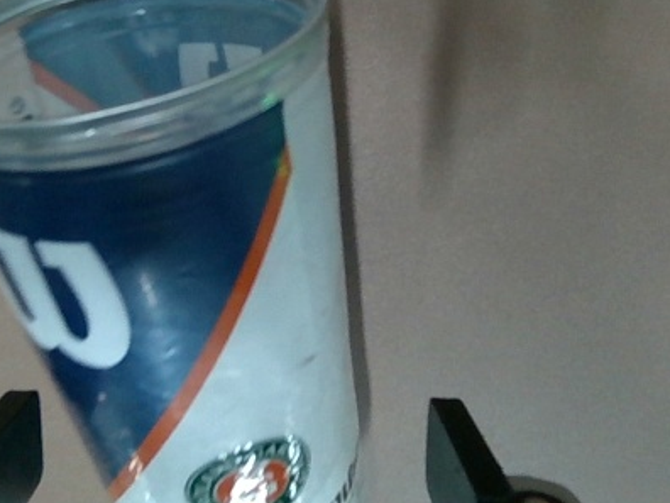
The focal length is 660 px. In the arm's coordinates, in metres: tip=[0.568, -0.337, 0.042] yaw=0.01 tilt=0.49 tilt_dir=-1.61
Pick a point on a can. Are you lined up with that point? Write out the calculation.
Can: pixel (126, 116)
Going straight down, the gripper lands at: (234, 434)
Gap right in the picture ≈ -0.008 m
Gap up in the picture ≈ 0.102 m
Picture right, in the arm's axes = (cos(yaw), sin(yaw)) = (cos(0.01), sin(0.01)) = (1.000, 0.010)
Picture up, in the arm's axes = (-sin(yaw), cos(yaw)) = (-0.010, 1.000)
Move = gap right · picture right + gap up · picture up = -0.008 · (1.000, 0.010) + 0.102 · (-0.010, 1.000) = (-0.009, 0.102) m
Target = tip + move = (0.568, -0.337) + (-0.009, 0.102) = (0.559, -0.235) m
Length of the move = √((-0.009)² + 0.102²) = 0.102 m
Lined up (within 0.02 m)? 0.102 ≥ 0.02, so no
